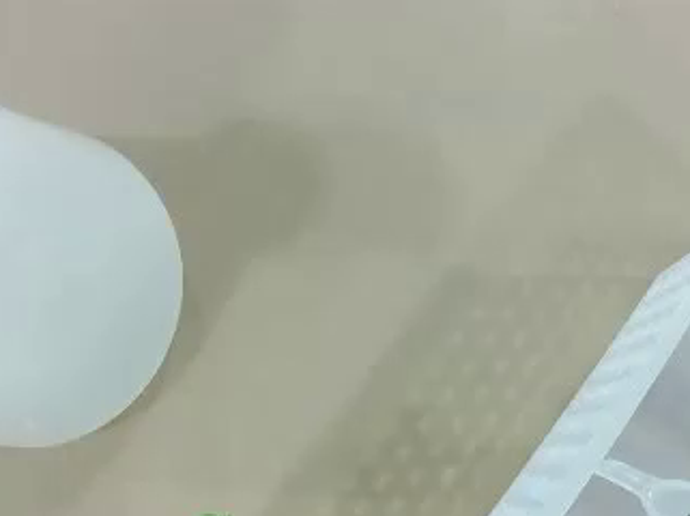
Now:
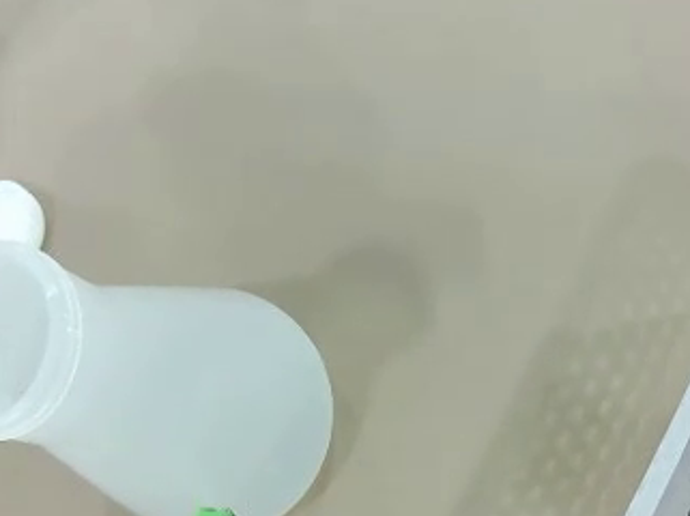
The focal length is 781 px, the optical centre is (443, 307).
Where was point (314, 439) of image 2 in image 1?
[153, 341]
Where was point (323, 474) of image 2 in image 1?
[155, 384]
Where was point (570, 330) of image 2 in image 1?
[478, 269]
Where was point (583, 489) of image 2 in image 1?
[460, 456]
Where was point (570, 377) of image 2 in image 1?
[468, 323]
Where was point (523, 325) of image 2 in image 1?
[425, 252]
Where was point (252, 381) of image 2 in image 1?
[96, 253]
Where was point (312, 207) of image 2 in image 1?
[204, 62]
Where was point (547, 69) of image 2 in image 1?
out of view
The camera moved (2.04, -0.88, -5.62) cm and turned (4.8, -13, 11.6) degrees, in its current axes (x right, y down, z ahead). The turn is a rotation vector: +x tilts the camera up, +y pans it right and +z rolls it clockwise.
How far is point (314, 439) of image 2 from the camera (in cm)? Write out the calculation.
In image 1: (153, 341)
Lens distortion: too large to triangulate
Depth ≈ 30.7 cm
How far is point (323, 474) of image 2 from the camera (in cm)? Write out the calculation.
In image 1: (155, 384)
Lens distortion: too large to triangulate
Depth ≈ 31.8 cm
